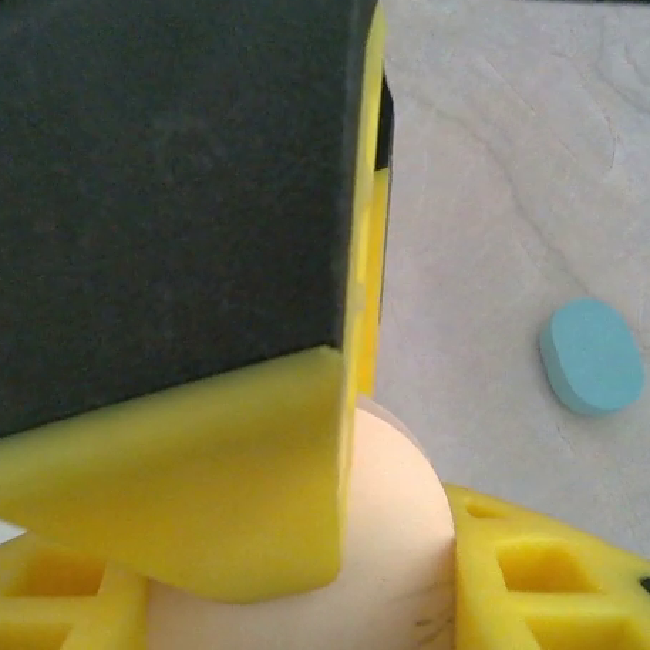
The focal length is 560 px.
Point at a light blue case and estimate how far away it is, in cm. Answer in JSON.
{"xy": [592, 356], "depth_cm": 28.0}
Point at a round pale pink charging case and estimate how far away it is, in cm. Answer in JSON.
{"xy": [425, 536], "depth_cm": 7.2}
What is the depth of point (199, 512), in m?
0.061
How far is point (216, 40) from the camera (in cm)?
4.5
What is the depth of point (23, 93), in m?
0.043
